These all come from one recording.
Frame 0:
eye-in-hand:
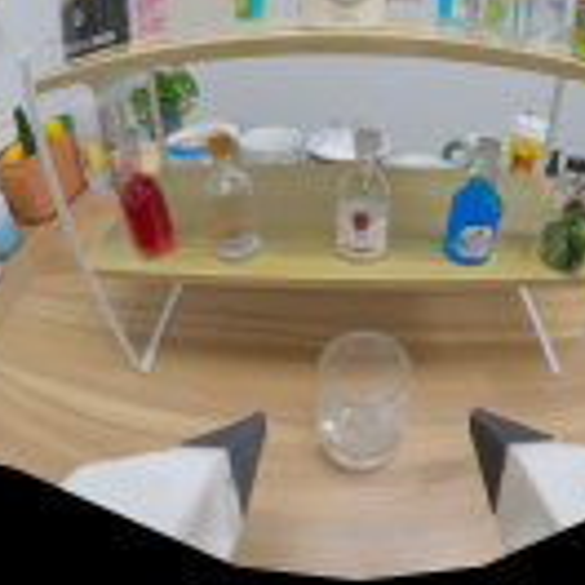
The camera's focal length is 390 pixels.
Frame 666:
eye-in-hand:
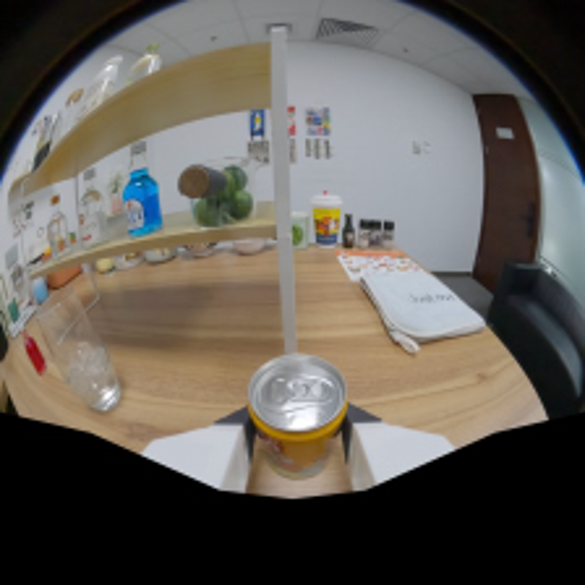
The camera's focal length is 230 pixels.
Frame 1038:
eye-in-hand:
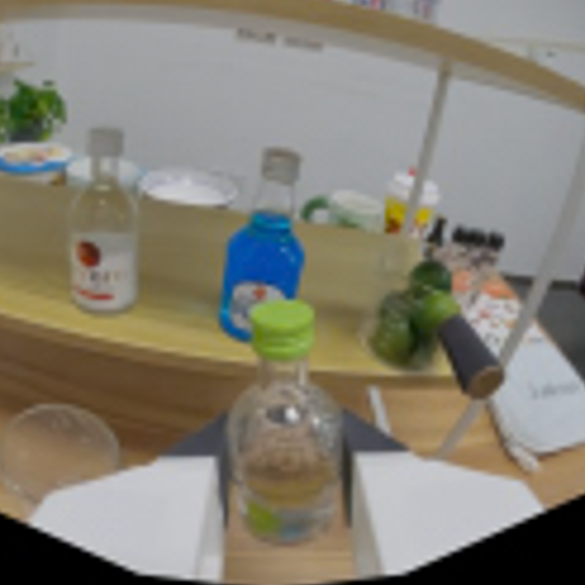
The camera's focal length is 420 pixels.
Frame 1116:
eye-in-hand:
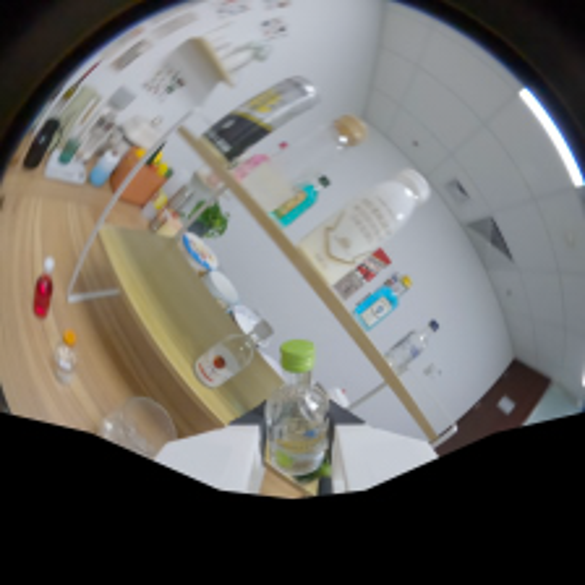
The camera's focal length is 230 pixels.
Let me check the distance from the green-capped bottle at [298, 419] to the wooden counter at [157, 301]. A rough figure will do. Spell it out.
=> Two hundred thirty-four millimetres
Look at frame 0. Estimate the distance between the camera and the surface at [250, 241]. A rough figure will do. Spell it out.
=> Two hundred ninety-nine millimetres
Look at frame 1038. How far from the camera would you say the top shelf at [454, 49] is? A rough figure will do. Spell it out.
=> One hundred thirty-two millimetres
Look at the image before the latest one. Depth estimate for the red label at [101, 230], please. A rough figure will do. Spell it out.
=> One hundred eighty-five millimetres
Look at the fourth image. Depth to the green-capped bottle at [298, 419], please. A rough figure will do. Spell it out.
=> Ninety-eight millimetres
